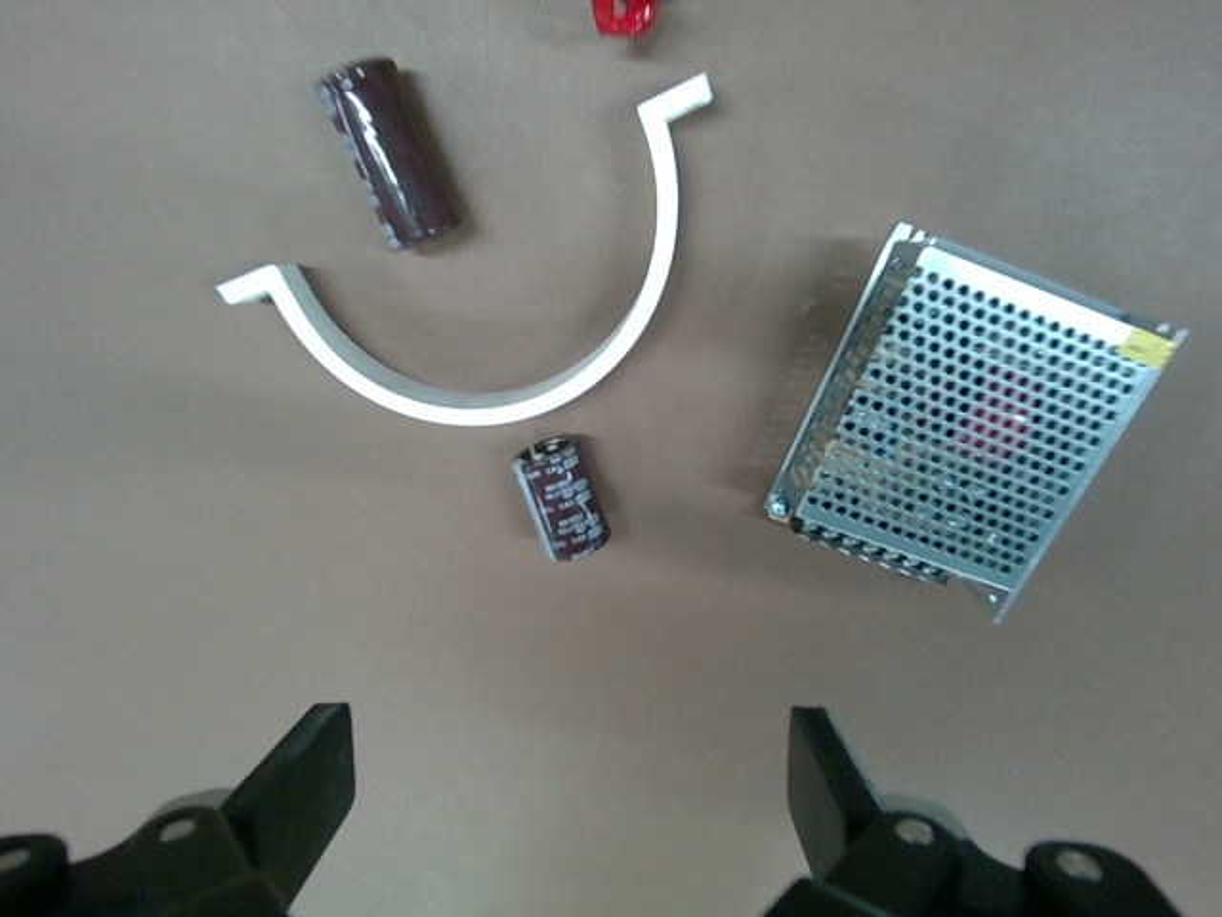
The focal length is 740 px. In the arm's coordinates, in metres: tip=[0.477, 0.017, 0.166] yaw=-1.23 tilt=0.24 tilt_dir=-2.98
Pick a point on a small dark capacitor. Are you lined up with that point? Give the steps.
Small dark capacitor: at (566, 501)
Where the gripper would land: (609, 480)
Gap right in the image ≈ -0.016 m
Gap up in the image ≈ -0.002 m
Image right, in the arm's axes = (cos(yaw), sin(yaw)) = (cos(-1.23), sin(-1.23)) = (0.334, -0.942)
Image up, in the arm's axes = (-sin(yaw), cos(yaw)) = (0.942, 0.334)
Move = gap right × image right + gap up × image up = -0.016 × (0.334, -0.942) + (-0.002) × (0.942, 0.334) = (-0.007, 0.014) m
Target = tip + move = (0.477, 0.017) + (-0.007, 0.014) = (0.470, 0.031) m
Length of the move = √((-0.007)² + 0.014²) = 0.016 m
Lined up (within 0.02 m)? 0.016 < 0.02, so yes
